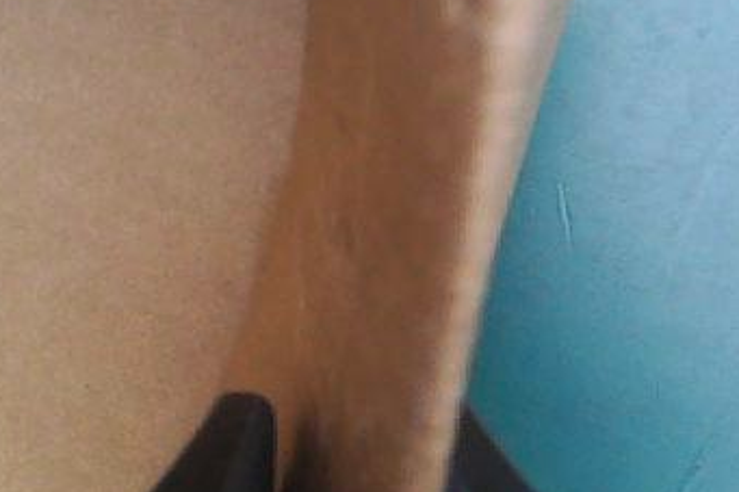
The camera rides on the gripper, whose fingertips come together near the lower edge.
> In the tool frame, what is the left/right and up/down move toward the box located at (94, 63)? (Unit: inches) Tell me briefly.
Move 1.7 in to the left and 1.1 in up.
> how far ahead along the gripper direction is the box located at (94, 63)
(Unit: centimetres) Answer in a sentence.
Moving straight along its axis, the tool tip reaches the level of the box located at (94, 63) after 8.4 cm.
